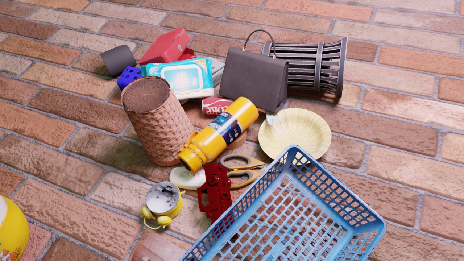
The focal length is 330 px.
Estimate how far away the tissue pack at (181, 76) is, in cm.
95.1
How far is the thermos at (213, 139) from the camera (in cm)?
86.0
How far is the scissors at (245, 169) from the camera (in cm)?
84.0
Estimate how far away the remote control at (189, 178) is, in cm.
84.8
